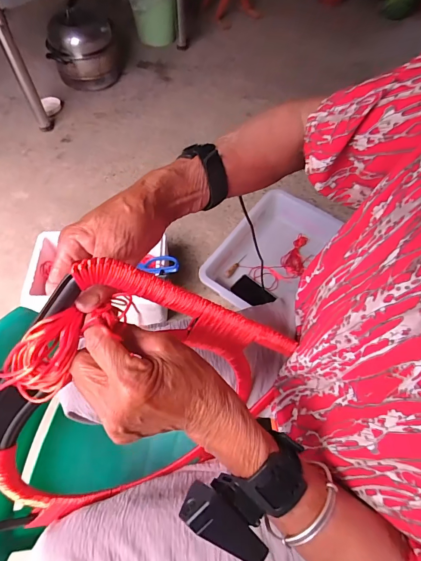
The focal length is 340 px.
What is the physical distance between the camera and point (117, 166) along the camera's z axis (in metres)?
1.266

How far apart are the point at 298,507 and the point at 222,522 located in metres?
0.057

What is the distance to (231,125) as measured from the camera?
1.388m

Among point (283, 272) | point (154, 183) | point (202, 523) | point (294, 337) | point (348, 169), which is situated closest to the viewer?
point (202, 523)

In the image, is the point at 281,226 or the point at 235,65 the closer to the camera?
the point at 281,226

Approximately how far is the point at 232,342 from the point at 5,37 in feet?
4.239

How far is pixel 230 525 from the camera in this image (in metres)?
0.251

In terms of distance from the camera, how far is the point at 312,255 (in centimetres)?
105.2

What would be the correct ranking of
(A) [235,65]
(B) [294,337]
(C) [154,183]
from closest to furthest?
1. (C) [154,183]
2. (B) [294,337]
3. (A) [235,65]

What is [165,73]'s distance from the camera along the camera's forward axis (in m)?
1.537

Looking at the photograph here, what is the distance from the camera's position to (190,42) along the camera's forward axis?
5.374 feet

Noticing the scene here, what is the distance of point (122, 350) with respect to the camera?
0.752ft

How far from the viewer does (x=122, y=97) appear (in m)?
1.459

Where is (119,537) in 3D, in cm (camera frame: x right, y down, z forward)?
(-9.4, 26.5, 34.7)

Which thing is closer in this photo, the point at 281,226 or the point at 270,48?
the point at 281,226

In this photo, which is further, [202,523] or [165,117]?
[165,117]

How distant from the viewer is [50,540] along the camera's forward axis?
1.137 feet

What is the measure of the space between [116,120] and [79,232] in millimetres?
1301

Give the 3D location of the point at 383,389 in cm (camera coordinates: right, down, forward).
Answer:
(13.1, 8.3, 25.7)

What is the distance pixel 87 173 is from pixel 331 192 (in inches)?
42.38

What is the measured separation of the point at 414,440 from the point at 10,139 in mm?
1614

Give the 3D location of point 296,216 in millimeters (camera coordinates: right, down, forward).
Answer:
(275, -205, 1075)

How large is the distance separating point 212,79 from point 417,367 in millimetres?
1622
